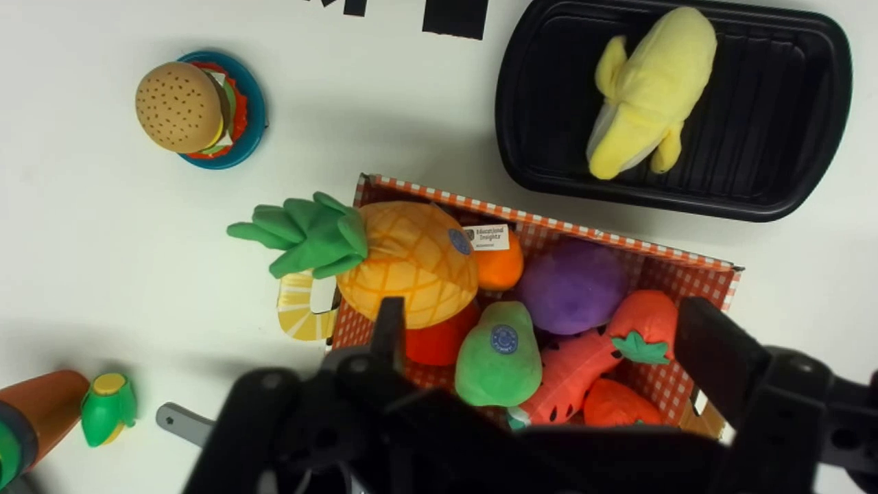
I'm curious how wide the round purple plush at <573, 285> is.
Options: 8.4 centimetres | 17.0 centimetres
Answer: 8.4 centimetres
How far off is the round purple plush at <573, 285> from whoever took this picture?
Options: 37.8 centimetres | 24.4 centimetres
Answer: 37.8 centimetres
